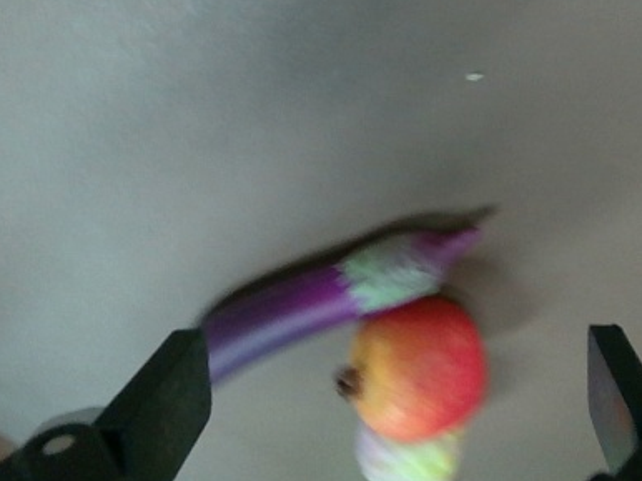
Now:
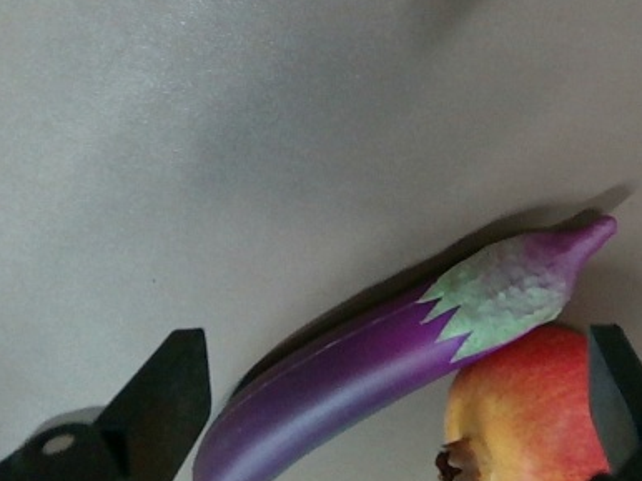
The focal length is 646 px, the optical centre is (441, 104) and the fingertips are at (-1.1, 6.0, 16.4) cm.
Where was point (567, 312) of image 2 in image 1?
[442, 289]
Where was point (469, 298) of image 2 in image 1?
[372, 272]
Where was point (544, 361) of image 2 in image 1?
[419, 321]
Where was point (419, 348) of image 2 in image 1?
[335, 302]
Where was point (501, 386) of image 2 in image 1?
[387, 335]
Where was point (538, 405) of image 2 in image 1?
[409, 350]
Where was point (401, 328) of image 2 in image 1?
[323, 287]
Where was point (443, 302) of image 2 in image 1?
[354, 273]
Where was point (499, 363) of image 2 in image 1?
[389, 319]
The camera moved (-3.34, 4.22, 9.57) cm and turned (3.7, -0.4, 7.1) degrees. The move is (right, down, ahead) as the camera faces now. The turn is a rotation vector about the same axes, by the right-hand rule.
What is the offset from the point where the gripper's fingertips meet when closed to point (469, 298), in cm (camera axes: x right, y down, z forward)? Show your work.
Match in image 1: (372, 272)
Lens distortion: small
Without the rotation = (372, 272) rotated by (-3.7, 0.4, -7.1) degrees = (400, 324)
Disparity in x = 400 - 469 = -69 px
Pixels from centre = 400 - 441 = -41 px
Depth = (focal length · move right - pixels from centre · move ahead) / disparity = (646 · (-3.34) - (-41) · 9.57) / (-69) = (-2157.64 - (-392.37)) / (-69) = -1765.27 / (-69) = 25.6 cm
Right of the camera = (x - centre x) · depth / focal length = (469 - 441) · 25.6 / 646 = 1.1 cm
Down from the camera = (y - centre y) · depth / focal length = (298 - 104) · 25.6 / 646 = 7.7 cm
From the fingertips = (right, down, depth) - fingertips = (1.1, 7.7, 25.6) - (-1.1, 6.0, 16.4) = (2.2, 1.7, 9.2) cm
Is that point where the fingertips would close? no
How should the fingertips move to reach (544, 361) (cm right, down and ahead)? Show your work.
Match in image 1: (419, 321)
Lens distortion: small
Without the rotation = (419, 321) rotated by (-3.7, 0.4, -7.1) degrees = (453, 369)
Disparity in x = 453 - 544 = -91 px
Pixels from centre = 453 - 441 = 12 px
Depth = (focal length · move right - pixels from centre · move ahead) / disparity = (646 · (-3.34) - 12 · 9.57) / (-91) = (-2157.64 - 114.84) / (-91) = -2272.48 / (-91) = 25.0 cm
Right of the camera = (x - centre x) · depth / focal length = (544 - 441) · 25.0 / 646 = 4.0 cm
Down from the camera = (y - centre y) · depth / focal length = (361 - 104) · 25.0 / 646 = 9.9 cm
From the fingertips = (right, down, depth) - fingertips = (4.0, 9.9, 25.0) - (-1.1, 6.0, 16.4) = (5.1, 3.9, 8.6) cm
Is that point where the fingertips would close? no
